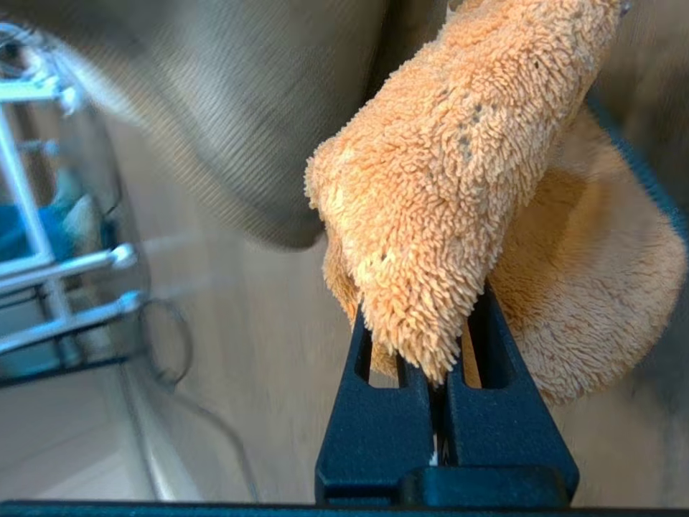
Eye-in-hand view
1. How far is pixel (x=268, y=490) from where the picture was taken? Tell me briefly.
The z-distance from the camera to pixel (x=268, y=490) is 78.2cm.
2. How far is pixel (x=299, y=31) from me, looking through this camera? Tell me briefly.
The z-distance from the camera to pixel (x=299, y=31) is 21.3cm.
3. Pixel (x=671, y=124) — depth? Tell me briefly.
In camera coordinates, pixel (x=671, y=124) has a depth of 15.7cm.
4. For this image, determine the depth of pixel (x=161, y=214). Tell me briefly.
From the viewpoint of this photo, pixel (x=161, y=214) is 78.8cm away.
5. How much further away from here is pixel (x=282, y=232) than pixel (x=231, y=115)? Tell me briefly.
Pixel (x=282, y=232) is more remote from the camera than pixel (x=231, y=115) by 5.6cm.
